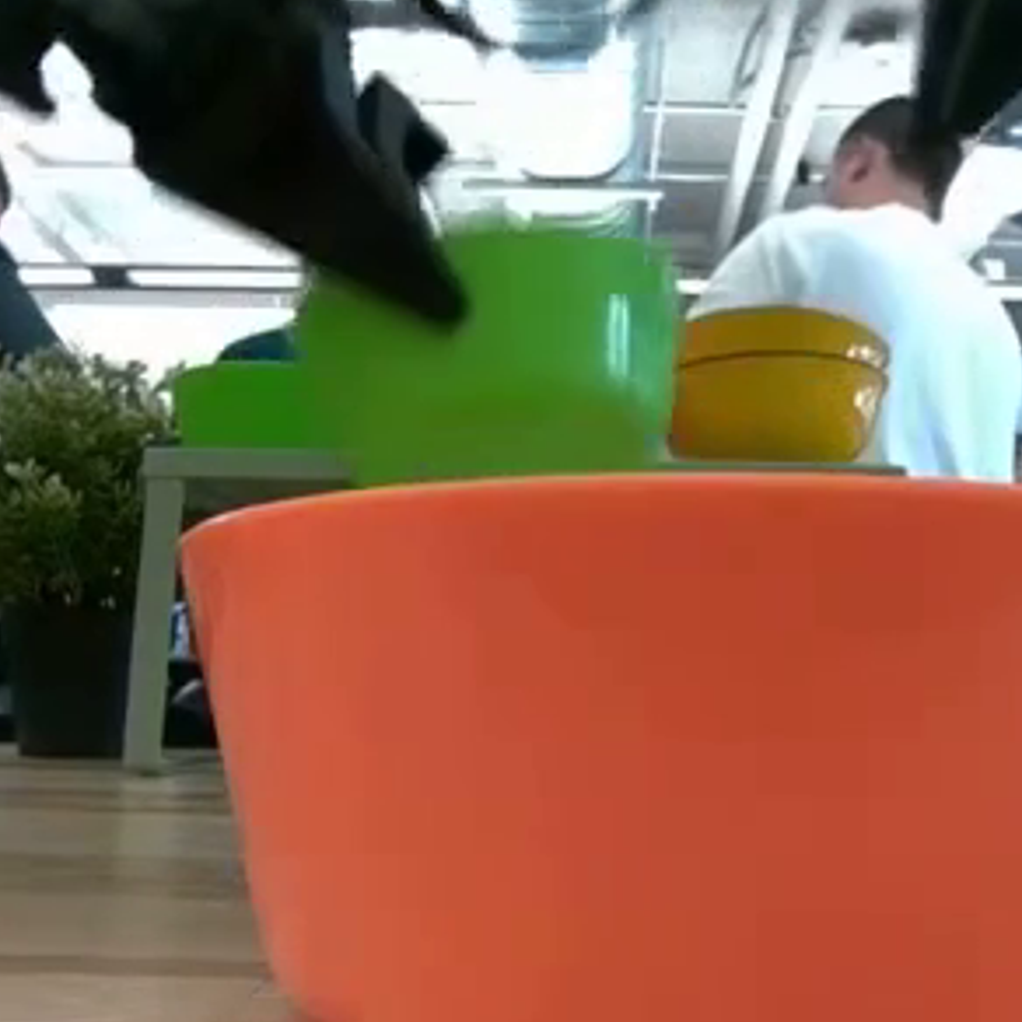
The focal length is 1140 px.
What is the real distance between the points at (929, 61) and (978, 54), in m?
0.030
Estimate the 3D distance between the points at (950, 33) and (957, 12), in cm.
0.7
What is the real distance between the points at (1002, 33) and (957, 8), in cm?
3.8
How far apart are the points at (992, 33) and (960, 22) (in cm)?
3.6
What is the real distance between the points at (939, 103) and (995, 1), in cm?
3.8
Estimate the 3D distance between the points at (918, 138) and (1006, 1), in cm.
4.5
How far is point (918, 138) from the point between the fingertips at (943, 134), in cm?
1.1
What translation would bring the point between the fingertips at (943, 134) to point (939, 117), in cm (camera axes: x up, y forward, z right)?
0.9, 0.9, 0.2
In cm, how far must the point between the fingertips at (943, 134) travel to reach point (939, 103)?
1.5
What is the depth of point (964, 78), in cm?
31.5
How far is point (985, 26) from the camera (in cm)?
30.9
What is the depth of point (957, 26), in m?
0.341
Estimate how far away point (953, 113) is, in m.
0.319
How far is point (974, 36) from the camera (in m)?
0.313
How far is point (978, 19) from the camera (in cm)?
31.3
